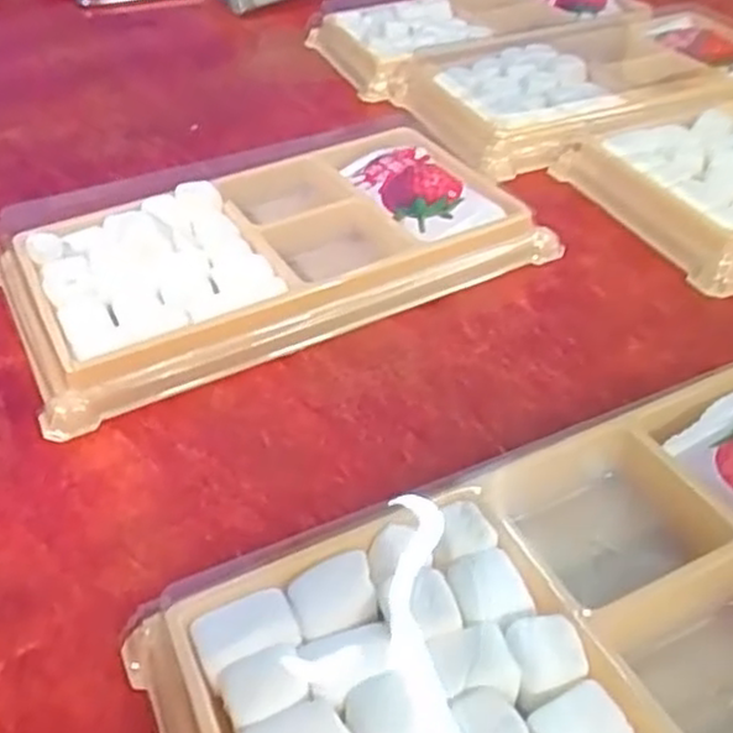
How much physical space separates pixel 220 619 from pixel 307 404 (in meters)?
0.066

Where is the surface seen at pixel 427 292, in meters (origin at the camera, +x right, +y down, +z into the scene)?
(0.016, -0.019, 0.217)

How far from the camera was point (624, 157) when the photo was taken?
0.823 feet

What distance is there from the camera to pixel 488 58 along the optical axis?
0.318 meters

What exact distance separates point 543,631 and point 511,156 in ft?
0.574

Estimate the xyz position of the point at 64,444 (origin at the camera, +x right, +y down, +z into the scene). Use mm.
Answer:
(-66, 17, 185)

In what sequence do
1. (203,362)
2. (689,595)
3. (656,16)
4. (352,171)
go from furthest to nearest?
(656,16)
(352,171)
(203,362)
(689,595)

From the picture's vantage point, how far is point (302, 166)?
26.1cm

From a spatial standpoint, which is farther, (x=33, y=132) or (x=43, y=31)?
(x=43, y=31)

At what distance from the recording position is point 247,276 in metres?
0.213

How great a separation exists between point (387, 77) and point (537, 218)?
12.3 centimetres

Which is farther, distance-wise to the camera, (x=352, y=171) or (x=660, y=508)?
(x=352, y=171)

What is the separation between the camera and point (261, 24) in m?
0.413

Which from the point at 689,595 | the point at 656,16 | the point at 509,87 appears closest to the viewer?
the point at 689,595

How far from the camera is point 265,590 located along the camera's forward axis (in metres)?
0.139

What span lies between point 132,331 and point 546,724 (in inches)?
5.04

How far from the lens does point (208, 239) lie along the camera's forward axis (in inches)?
8.97

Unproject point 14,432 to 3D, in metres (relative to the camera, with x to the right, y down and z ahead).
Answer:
(-0.079, 0.015, 0.190)

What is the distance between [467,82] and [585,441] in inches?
7.22

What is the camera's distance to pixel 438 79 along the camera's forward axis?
0.306 m

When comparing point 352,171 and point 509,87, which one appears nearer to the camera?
point 352,171

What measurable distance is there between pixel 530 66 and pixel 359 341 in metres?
0.157

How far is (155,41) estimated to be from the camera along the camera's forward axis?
1.297 ft
